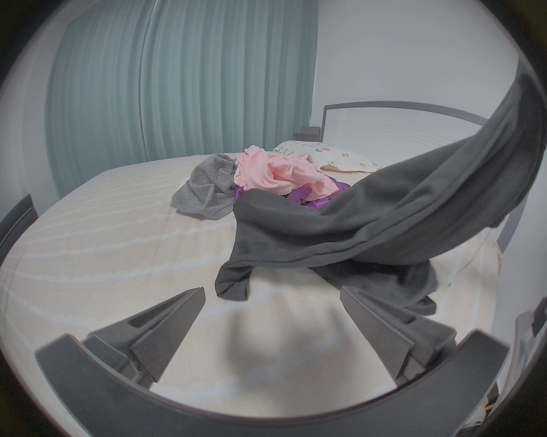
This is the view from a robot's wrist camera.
Prompt: Given the spot at pixel (319, 292) and the spot at pixel (335, 150), return the one closer to the camera. Answer in a sentence.
Response: Between the spot at pixel (319, 292) and the spot at pixel (335, 150), the one closer to the camera is the spot at pixel (319, 292).

Prompt: What's the z-distance of the spot at pixel (295, 84) from the camera? Answer in a sentence.
Response: The z-distance from the camera to the spot at pixel (295, 84) is 117.7 cm.

Prompt: How far away does the spot at pixel (327, 296) sit from the point where this was shot? Answer in a sentence.
Response: The spot at pixel (327, 296) appears at a camera distance of 15.8 cm.

